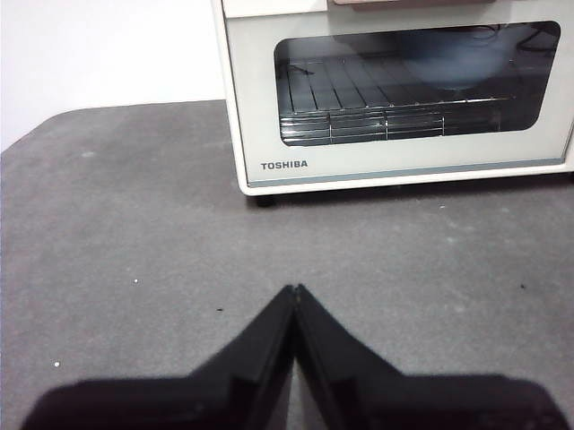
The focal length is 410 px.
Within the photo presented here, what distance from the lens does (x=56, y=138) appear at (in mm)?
582

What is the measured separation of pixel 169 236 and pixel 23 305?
117 millimetres

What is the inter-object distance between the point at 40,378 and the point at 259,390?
0.772ft

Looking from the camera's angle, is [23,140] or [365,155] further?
[23,140]

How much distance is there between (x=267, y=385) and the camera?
82mm

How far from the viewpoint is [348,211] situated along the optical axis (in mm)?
382

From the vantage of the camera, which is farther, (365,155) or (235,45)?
(365,155)

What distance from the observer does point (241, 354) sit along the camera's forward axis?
0.286ft

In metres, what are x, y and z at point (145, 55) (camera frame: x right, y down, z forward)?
(-0.235, -0.254, 0.650)

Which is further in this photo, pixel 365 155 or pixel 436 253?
pixel 365 155

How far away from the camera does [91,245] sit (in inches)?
14.13

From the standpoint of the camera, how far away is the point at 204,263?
329 mm

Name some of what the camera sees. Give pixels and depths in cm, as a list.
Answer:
- blue bowl (457, 63): 32.6 cm

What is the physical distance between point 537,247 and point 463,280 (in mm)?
78

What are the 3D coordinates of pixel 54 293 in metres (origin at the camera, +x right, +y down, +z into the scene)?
(-0.181, 0.059, 0.309)

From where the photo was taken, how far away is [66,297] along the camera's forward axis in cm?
30.5

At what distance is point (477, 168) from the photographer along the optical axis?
373mm

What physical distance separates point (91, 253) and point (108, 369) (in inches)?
5.15
